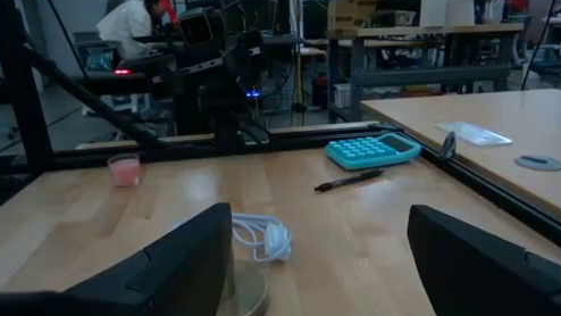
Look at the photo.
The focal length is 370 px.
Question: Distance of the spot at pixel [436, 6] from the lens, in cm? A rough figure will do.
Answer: Around 233cm.

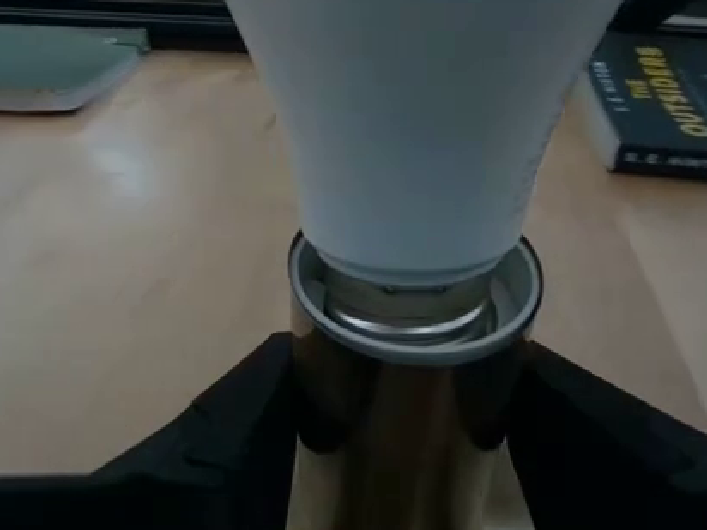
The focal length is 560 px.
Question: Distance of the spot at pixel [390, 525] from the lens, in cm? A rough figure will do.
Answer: Around 10cm.

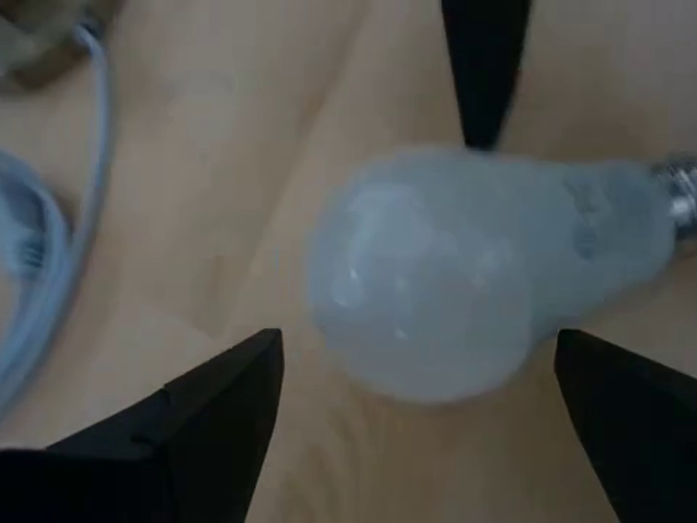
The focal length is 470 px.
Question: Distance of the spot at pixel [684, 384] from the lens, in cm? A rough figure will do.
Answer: Around 7cm.

